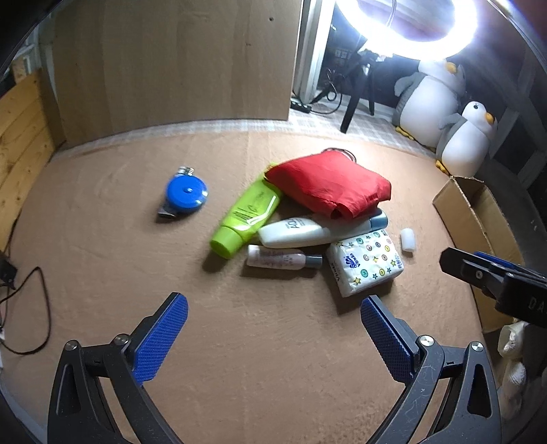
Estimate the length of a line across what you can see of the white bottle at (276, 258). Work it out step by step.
Actual span: about 7.0 cm
Endpoints: (248, 255), (321, 263)
Span in pixels = sqrt((321 - 248)^2 + (263 - 255)^2) = 73 px
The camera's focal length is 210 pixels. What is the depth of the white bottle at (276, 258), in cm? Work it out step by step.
Depth = focal length * actual span / span in pixels = 210 * 7.0 / 73 = 20.1 cm
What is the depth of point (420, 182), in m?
0.316
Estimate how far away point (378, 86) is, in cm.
42.4
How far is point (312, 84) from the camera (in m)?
0.382
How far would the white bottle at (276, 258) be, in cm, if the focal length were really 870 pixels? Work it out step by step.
Depth = focal length * actual span / span in pixels = 870 * 7.0 / 73 = 83.4 cm
